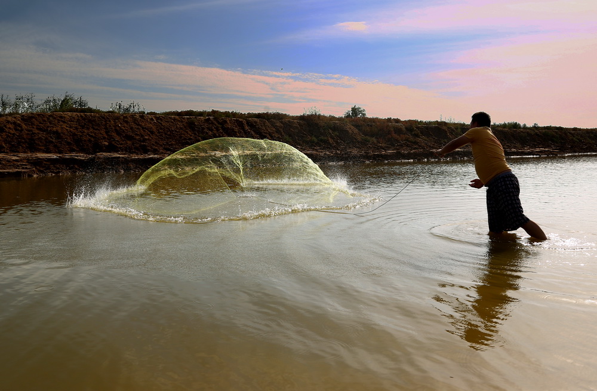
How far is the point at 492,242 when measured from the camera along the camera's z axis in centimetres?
566

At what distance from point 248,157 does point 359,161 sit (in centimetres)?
1974

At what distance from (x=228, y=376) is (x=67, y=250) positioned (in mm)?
3863

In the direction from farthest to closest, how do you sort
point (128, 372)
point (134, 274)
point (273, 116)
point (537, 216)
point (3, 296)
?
1. point (273, 116)
2. point (537, 216)
3. point (134, 274)
4. point (3, 296)
5. point (128, 372)

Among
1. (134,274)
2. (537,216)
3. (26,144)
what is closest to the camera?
(134,274)

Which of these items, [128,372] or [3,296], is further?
[3,296]

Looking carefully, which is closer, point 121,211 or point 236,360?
point 236,360

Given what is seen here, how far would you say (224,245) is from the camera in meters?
5.59

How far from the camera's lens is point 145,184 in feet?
33.8

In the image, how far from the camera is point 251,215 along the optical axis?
781cm

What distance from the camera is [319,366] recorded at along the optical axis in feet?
8.08

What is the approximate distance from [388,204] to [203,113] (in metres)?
28.6

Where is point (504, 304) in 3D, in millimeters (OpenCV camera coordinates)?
(1646, 874, 3430)

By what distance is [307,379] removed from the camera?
91.7 inches

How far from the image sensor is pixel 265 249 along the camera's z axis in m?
5.33

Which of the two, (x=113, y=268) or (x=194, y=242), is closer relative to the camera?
(x=113, y=268)

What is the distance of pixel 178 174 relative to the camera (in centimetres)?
1000

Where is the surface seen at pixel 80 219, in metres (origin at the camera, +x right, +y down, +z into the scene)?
(-3.85, 0.42, 7.58)

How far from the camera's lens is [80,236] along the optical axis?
20.1 feet

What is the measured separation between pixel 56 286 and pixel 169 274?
1.00 meters

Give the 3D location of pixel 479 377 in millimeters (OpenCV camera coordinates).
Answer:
(988, 992, 2336)

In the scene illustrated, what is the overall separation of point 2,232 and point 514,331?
687cm

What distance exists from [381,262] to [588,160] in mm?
31052
